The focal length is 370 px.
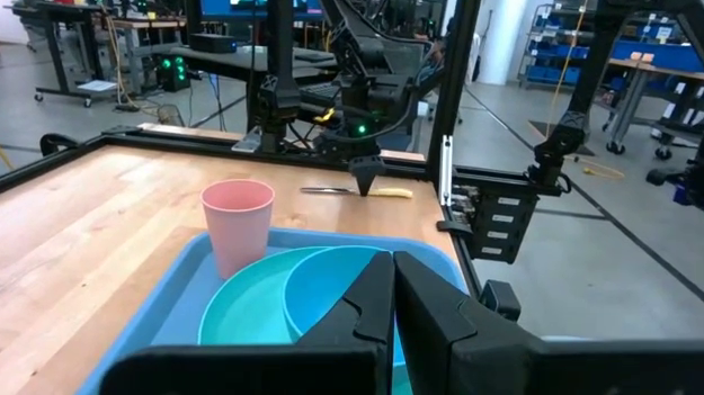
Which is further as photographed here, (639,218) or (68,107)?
(68,107)

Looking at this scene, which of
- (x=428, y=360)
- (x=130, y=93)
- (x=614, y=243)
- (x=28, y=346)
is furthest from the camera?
(x=130, y=93)

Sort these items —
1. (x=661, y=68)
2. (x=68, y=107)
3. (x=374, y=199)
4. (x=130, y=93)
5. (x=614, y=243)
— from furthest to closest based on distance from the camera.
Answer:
(x=130, y=93), (x=68, y=107), (x=661, y=68), (x=614, y=243), (x=374, y=199)

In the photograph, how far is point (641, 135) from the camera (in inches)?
203.90

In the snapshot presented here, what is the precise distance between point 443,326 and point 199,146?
0.85 metres

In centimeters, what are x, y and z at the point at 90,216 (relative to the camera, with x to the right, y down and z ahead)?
(-40.0, 2.9, 55.5)

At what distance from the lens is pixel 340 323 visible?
0.211ft

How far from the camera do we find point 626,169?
3.79 meters

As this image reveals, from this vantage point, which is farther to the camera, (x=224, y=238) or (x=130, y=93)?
(x=130, y=93)

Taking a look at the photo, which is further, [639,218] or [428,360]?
[639,218]

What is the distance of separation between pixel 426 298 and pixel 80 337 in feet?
1.37

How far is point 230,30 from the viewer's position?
131.6 centimetres

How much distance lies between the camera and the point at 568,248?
225.7cm

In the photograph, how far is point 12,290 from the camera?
40.4 cm

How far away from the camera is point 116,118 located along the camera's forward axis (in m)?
3.72

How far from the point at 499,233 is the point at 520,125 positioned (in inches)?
177.65

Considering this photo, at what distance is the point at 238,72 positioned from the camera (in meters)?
1.22

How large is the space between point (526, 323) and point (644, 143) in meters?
4.65

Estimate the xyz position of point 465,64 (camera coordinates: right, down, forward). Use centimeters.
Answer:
(21.9, -25.6, 69.9)

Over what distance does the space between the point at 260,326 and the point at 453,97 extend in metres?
0.56

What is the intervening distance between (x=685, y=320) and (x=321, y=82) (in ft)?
6.80

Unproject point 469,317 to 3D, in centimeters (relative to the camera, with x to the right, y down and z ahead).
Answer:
(2.1, 2.2, 6.5)

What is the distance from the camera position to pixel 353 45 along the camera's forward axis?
22.60 inches
